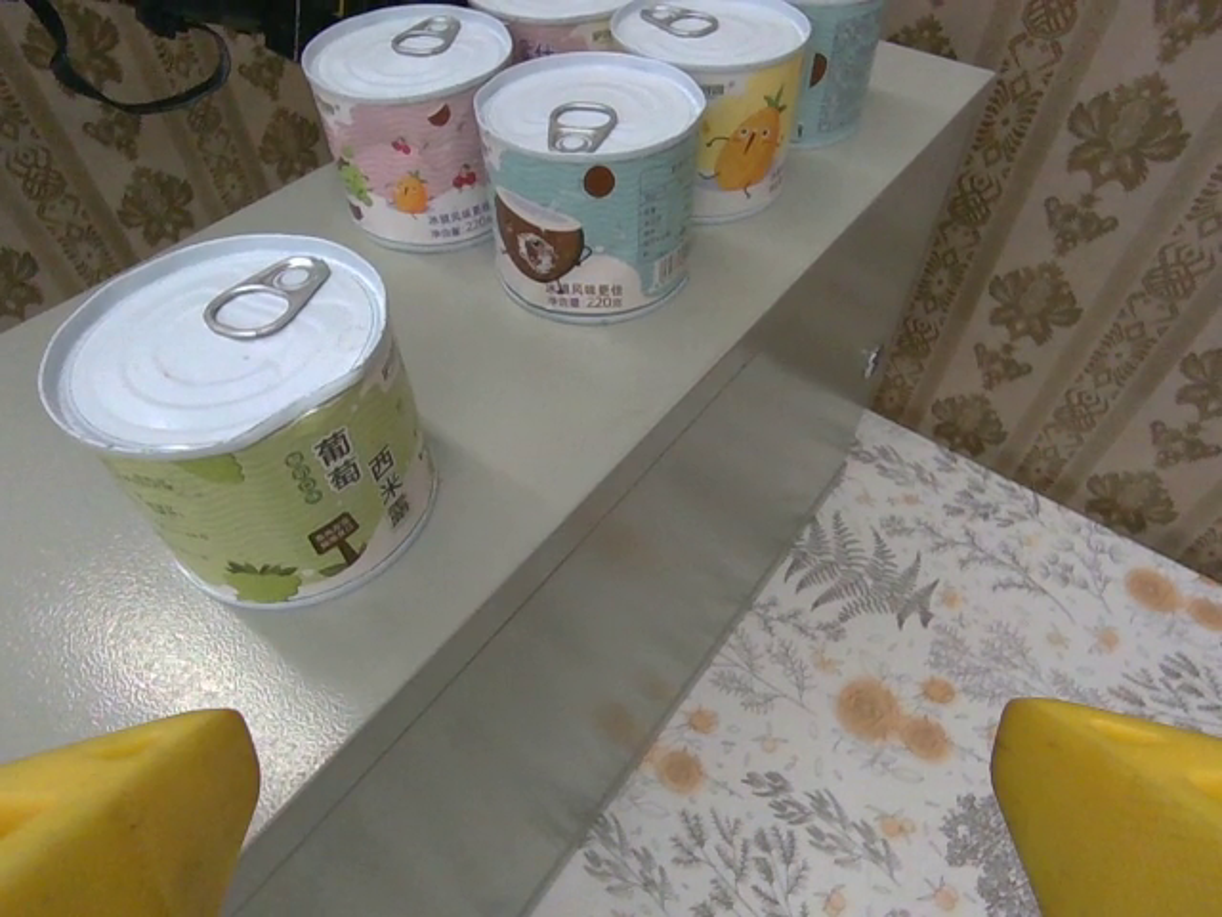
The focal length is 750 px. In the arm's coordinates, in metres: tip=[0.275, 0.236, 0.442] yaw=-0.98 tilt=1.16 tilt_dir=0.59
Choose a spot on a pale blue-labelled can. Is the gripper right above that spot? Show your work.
Pale blue-labelled can: pixel (587, 134)
Where the gripper would land: (623, 885)
Gap right in the picture ≈ -0.008 m
Gap up in the picture ≈ 0.192 m
Picture right, in the arm's axes = (cos(yaw), sin(yaw)) = (cos(-0.98), sin(-0.98)) = (0.557, -0.830)
Picture up, in the arm's axes = (-sin(yaw), cos(yaw)) = (0.830, 0.557)
Move = gap right × picture right + gap up × picture up = -0.008 × (0.557, -0.830) + 0.192 × (0.830, 0.557) = (0.155, 0.114) m
Target = tip + move = (0.275, 0.236) + (0.155, 0.114) = (0.430, 0.350) m
Length of the move = √(0.155² + 0.114²) = 0.192 m
Lined up (within 0.02 m)? 0.192 ≥ 0.02, so no
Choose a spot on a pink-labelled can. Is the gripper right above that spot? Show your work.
Pink-labelled can: pixel (545, 27)
Where the gripper would land: (623, 885)
Gap right in the picture ≈ -0.026 m
Gap up in the picture ≈ 0.284 m
Picture right, in the arm's axes = (cos(yaw), sin(yaw)) = (cos(-0.98), sin(-0.98)) = (0.557, -0.830)
Picture up, in the arm's axes = (-sin(yaw), cos(yaw)) = (0.830, 0.557)
Move = gap right × picture right + gap up × picture up = -0.026 × (0.557, -0.830) + 0.284 × (0.830, 0.557) = (0.221, 0.180) m
Target = tip + move = (0.275, 0.236) + (0.221, 0.180) = (0.496, 0.416) m
Length of the move = √(0.221² + 0.180²) = 0.285 m
Lined up (within 0.02 m)? 0.285 ≥ 0.02, so no
